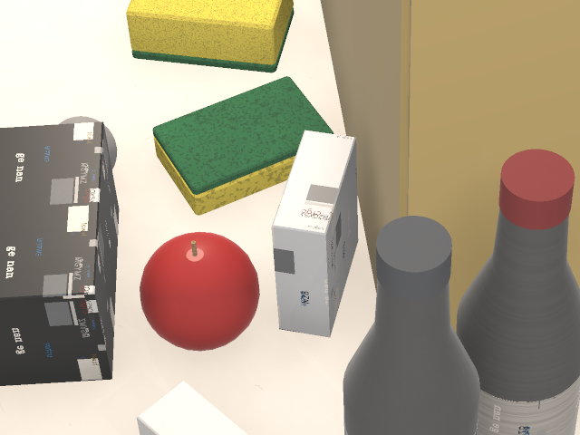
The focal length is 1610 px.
Q1. What is the distance between the camera and the bottle at (526,305)? No need to be exact. Use a full sentence.
A1. The z-distance from the camera to the bottle at (526,305) is 69 centimeters.

Q2. Checking: how far is the sponge at (236,144) from my camera right now? No need to be exact. Use a full sentence.
A2. The sponge at (236,144) appears at a camera distance of 97 centimeters.

Q3. What's farther from the viewpoint: the box at (315,233) or the point at (246,53)? Use a full sentence.
A3. Of the box at (315,233) and the point at (246,53), the more remote from the camera is the point at (246,53).

Q4. i need the depth for the point at (140,80)
No need to be exact. Use a full sentence.
A4. The estimated depth of the point at (140,80) from the camera is 105 centimeters.

Q5. Based on this photo, what's the distance between the sponge at (236,144) and the box at (315,233)? No need to be exact. Use a full sentence.
A5. The segment joining the sponge at (236,144) and the box at (315,233) has a length of 15 centimeters.

Q6. What's the distance between the point at (198,409) and the point at (211,97)? No need to be exact. Use a full sentence.
A6. The point at (211,97) lies at a distance from the point at (198,409) of about 28 centimeters.

Q7. Is the point at (442,278) more than 34 centimeters from where the picture was taken?
A7. Yes

